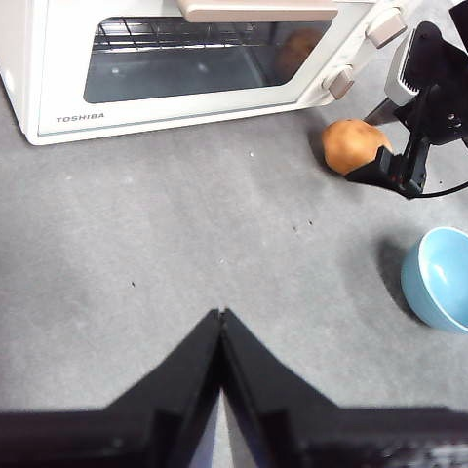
Query: Is the cream TOSHIBA oven less than 22 centimeters from the gripper's fingertips? Return a boolean.
Result: False
Query: How far is it, along the gripper's heading, from the fingertips to the orange-brown potato? No need to be exact.
Result: Approximately 40 centimeters.
Query: How far across, left or right, is the orange-brown potato from the jaws? No need to be exact.
Result: Right by 15 centimeters.
